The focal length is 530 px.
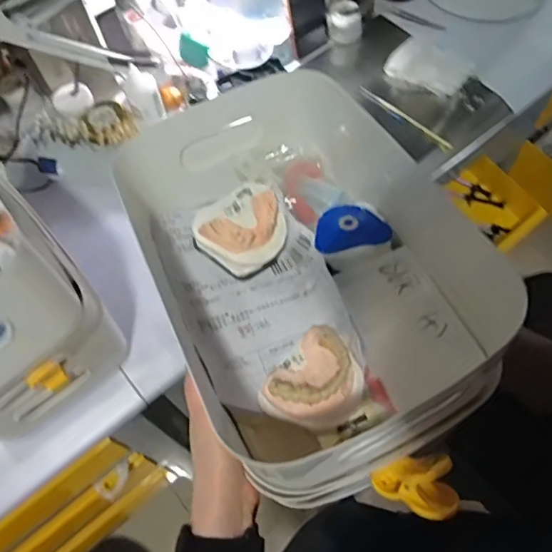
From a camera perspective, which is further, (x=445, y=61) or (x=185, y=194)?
(x=445, y=61)

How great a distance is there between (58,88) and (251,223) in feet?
1.669

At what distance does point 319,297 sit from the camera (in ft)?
1.478

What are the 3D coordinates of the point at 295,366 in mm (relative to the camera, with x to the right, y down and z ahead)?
(15, 70, 407)

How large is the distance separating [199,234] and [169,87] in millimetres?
432

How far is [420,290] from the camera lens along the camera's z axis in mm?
398

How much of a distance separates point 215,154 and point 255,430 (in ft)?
0.812

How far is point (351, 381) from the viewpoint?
1.281 feet

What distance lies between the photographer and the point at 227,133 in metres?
0.477

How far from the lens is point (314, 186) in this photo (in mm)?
494

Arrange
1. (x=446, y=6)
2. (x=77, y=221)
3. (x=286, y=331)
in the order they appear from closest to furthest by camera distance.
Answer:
(x=286, y=331) < (x=77, y=221) < (x=446, y=6)

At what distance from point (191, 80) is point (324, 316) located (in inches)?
21.38

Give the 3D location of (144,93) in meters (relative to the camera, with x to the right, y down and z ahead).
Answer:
(-0.184, -0.255, 0.738)

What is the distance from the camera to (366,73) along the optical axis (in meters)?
0.925

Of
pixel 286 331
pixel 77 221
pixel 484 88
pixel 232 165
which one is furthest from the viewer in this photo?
pixel 484 88

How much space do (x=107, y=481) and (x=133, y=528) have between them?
579mm

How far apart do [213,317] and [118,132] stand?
1.366ft

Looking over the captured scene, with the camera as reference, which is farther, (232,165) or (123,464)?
(123,464)

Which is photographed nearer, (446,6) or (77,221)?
(77,221)

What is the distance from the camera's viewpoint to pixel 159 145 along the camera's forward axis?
1.479 feet

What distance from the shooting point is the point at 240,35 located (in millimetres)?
860

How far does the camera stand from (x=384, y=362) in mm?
385

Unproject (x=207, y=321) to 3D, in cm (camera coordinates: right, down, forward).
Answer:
(-5.7, 3.8, 43.8)
